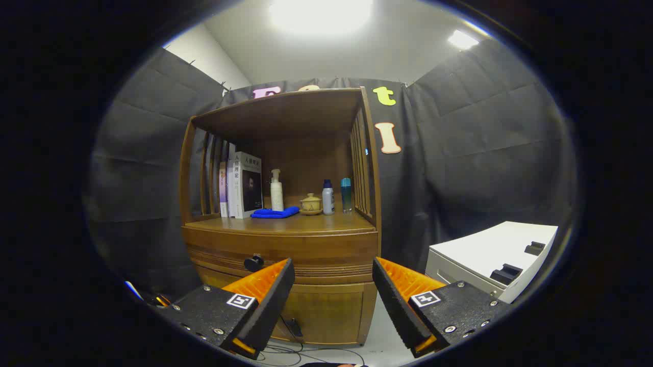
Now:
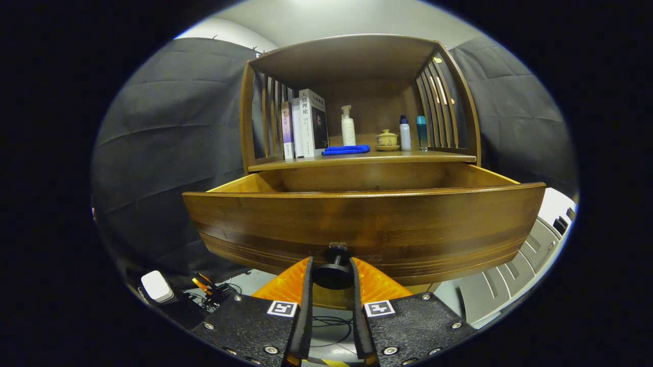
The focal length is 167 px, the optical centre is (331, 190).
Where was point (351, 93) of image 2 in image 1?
[285, 152]
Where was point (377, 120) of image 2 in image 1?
[310, 178]
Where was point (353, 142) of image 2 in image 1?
[280, 206]
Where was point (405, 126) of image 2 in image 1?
[327, 190]
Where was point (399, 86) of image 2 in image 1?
[332, 143]
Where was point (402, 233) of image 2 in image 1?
hidden
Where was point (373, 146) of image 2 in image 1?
[300, 208]
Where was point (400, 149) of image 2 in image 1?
[322, 213]
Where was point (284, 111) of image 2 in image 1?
[222, 172]
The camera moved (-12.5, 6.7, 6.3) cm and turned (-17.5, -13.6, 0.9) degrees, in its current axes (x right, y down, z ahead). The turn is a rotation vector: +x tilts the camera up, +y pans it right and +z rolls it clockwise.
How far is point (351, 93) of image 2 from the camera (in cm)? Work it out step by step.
Same point in image 1: (285, 152)
Lens distortion: too large to triangulate
Depth by eye ≈ 57.7 cm
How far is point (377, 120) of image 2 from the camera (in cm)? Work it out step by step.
Same point in image 1: (310, 178)
Lens distortion: too large to triangulate
Depth by eye ≈ 59.5 cm
